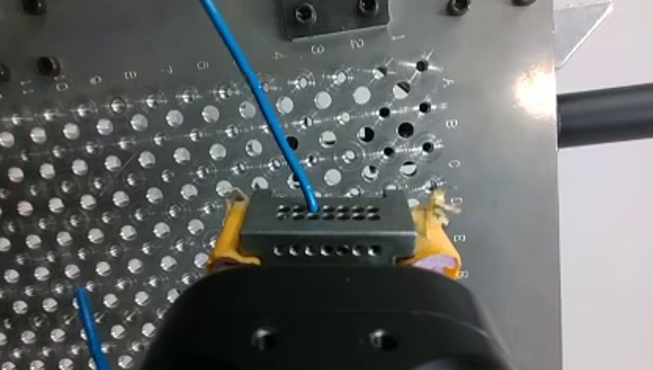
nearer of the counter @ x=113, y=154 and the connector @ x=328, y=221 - The connector
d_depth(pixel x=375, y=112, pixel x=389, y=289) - 6 inches
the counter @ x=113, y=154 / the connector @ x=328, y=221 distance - 8 inches
